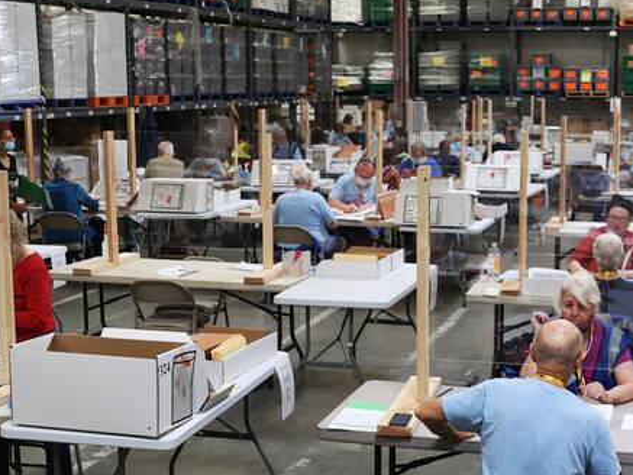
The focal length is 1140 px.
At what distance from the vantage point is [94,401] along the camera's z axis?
16.0ft

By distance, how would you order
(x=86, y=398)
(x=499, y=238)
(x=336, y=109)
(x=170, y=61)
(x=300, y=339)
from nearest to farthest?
(x=86, y=398)
(x=300, y=339)
(x=499, y=238)
(x=170, y=61)
(x=336, y=109)

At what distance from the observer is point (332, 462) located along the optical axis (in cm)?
676

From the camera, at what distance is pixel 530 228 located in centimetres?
1298

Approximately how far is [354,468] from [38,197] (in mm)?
5216

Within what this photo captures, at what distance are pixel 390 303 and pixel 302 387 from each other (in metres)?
1.56

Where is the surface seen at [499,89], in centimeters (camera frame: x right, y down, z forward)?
(362, -293, 2238)

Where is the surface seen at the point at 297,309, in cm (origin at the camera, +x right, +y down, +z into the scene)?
(-16, 68, 1075)

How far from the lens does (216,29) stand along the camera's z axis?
53.2ft

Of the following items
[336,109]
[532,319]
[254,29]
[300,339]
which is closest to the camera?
[532,319]

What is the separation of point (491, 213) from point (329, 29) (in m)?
11.1

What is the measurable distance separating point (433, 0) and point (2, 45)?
12.8 m

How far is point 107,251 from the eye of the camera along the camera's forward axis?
341 inches

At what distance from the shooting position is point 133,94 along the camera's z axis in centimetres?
1411

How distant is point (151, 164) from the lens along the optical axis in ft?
42.3

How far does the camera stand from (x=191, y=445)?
724 centimetres

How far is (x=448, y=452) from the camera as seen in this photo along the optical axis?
4661 millimetres

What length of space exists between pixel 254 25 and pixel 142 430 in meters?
14.1

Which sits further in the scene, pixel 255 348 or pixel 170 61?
pixel 170 61

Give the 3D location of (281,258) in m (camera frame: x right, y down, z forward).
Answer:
(-0.27, 0.18, 9.34)

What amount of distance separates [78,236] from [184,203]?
126 centimetres

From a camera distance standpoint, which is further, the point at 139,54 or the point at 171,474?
the point at 139,54

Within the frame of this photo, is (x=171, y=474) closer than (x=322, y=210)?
Yes
